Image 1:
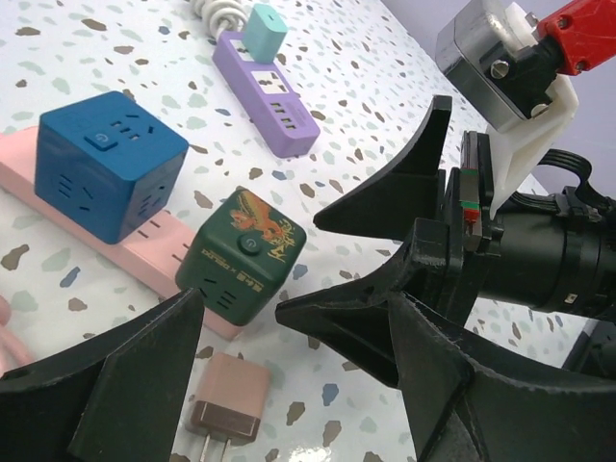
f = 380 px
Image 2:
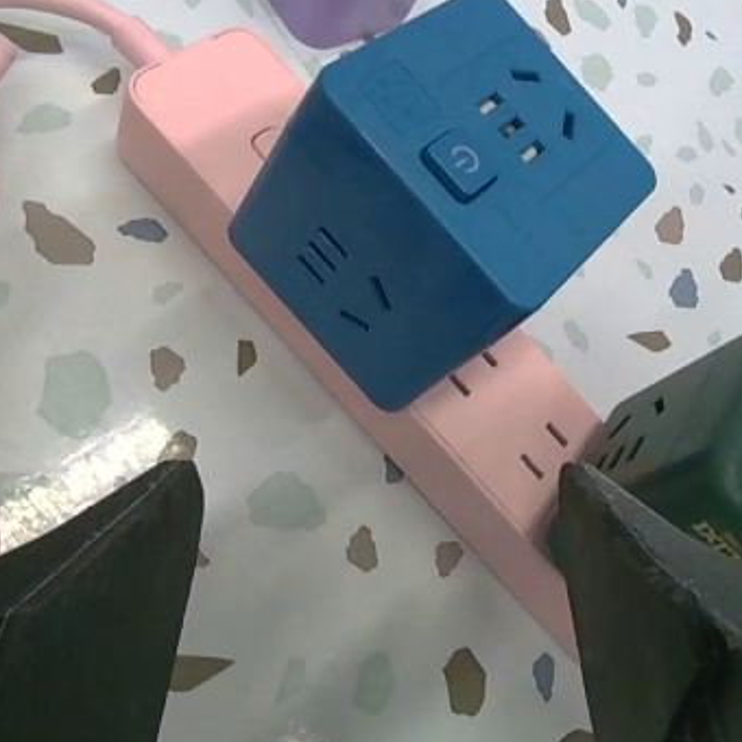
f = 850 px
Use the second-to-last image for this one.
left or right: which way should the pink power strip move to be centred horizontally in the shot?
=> Right
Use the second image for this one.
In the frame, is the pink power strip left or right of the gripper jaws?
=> Right
